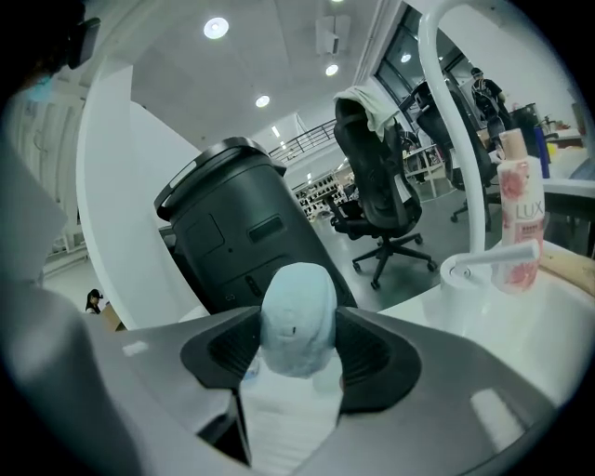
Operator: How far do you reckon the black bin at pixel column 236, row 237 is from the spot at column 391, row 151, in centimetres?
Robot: 86.4 cm
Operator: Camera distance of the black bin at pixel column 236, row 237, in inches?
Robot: 17.7 in
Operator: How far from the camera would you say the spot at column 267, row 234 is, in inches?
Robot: 18.0 in
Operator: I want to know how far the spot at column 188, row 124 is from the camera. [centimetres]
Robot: 327.3 cm
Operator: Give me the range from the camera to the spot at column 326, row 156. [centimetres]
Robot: 507.6 cm
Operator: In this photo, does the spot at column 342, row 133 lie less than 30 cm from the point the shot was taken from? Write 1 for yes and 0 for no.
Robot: 0
